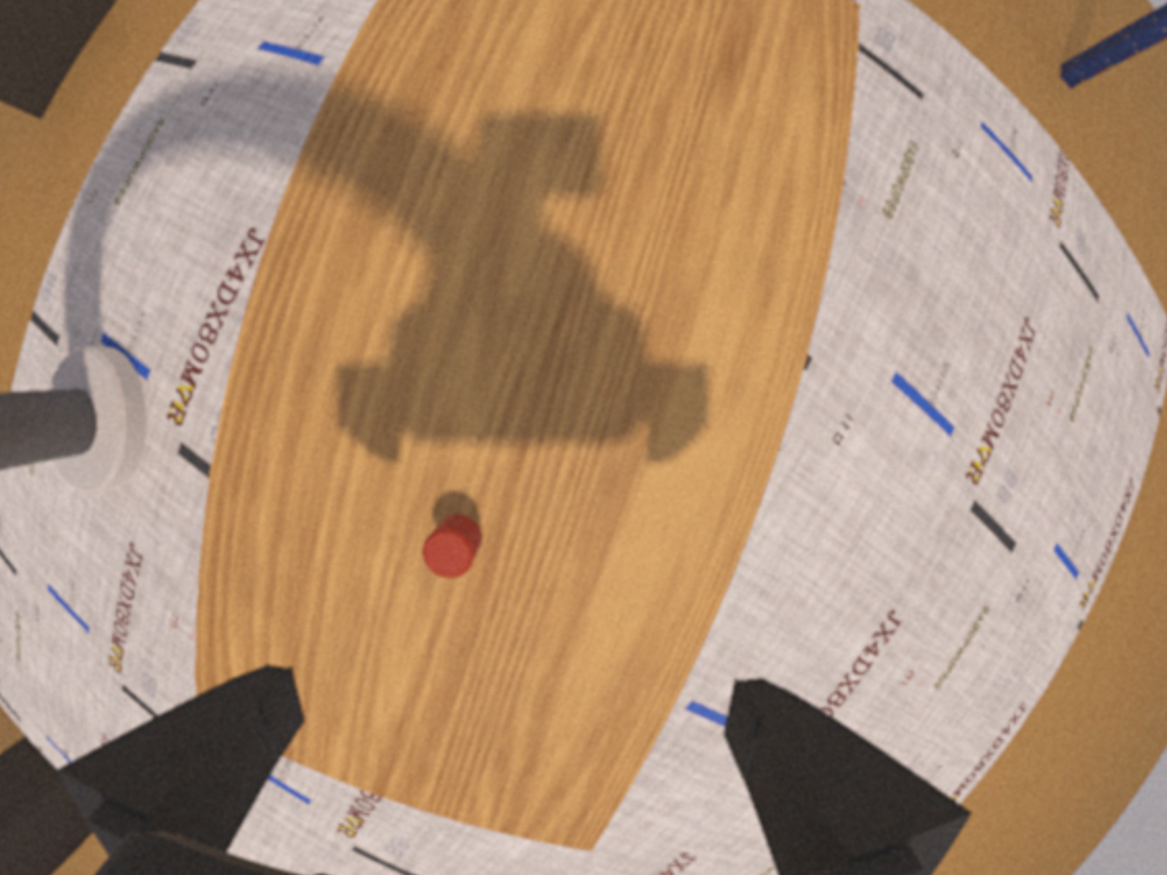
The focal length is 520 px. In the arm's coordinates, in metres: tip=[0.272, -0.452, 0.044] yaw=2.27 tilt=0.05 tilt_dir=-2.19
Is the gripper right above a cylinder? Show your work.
Cylinder: pixel (452, 547)
Spot straight below the gripper: (533, 551)
Offset right in the picture ≈ -0.033 m
Offset up in the picture ≈ 0.011 m
Picture right, in the arm's axes = (cos(yaw), sin(yaw)) = (cos(2.27), sin(2.27)) = (-0.644, 0.765)
Picture up, in the arm's axes = (-sin(yaw), cos(yaw)) = (-0.765, -0.644)
Move = offset right × picture right + offset up × picture up = -0.033 × (-0.644, 0.765) + 0.011 × (-0.765, -0.644) = (0.013, -0.032) m
Target = tip + move = (0.272, -0.452) + (0.013, -0.032) = (0.285, -0.484) m
Length of the move = √(0.013² + (-0.032)²) = 0.035 m
Lined up (within 0.02 m)? 0.035 ≥ 0.02, so no
